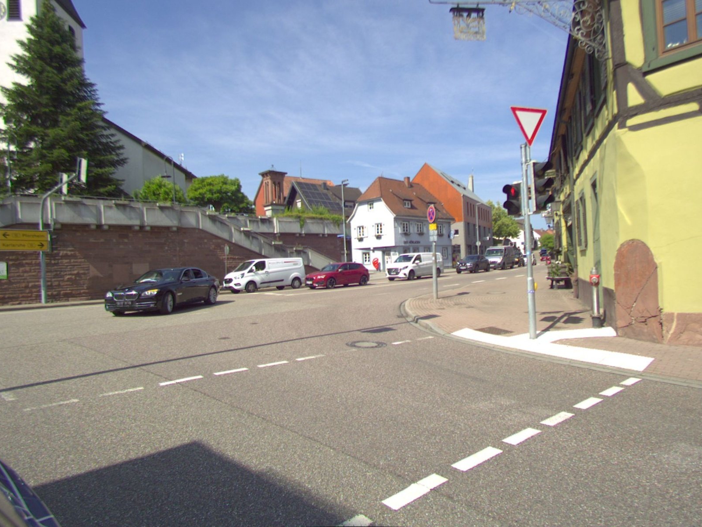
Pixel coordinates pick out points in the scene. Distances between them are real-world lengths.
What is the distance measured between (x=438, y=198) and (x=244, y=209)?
27325mm

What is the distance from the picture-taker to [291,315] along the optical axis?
534 inches

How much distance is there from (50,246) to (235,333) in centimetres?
1709

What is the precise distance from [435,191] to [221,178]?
3255cm

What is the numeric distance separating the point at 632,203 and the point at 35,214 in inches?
986

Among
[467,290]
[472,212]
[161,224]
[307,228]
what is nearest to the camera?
[467,290]

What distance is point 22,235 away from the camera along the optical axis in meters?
21.1

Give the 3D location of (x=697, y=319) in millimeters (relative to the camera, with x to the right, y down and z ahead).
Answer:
(5323, 835, 6666)

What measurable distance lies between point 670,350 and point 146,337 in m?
9.86

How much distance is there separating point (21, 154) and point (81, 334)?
25.3 meters

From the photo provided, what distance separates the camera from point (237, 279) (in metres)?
26.3

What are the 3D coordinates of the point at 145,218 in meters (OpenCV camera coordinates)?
(-11.87, -2.55, 25.47)

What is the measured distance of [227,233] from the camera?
97.0ft

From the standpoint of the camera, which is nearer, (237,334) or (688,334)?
(688,334)

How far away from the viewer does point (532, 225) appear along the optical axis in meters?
8.20

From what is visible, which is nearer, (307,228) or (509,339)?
(509,339)

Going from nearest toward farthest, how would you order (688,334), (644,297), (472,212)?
(688,334) → (644,297) → (472,212)

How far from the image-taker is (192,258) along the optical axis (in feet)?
91.8

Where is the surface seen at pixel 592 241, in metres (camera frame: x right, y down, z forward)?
(6.29, -0.56, 11.32)

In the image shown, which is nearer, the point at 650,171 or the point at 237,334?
the point at 650,171

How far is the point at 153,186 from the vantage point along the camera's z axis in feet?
134

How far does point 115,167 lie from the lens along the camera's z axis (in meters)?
31.6

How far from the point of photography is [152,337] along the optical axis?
31.7ft
